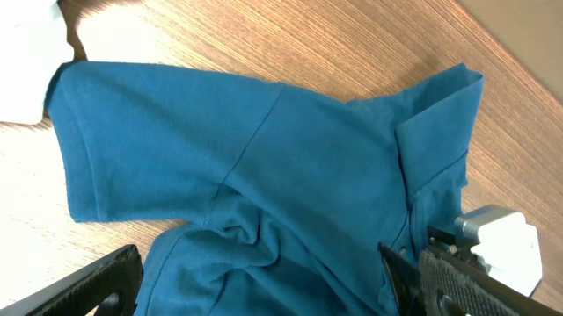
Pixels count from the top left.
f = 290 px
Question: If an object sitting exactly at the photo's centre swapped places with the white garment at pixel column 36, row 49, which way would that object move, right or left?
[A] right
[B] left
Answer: B

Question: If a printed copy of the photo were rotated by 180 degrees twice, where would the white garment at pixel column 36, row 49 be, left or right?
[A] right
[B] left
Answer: B

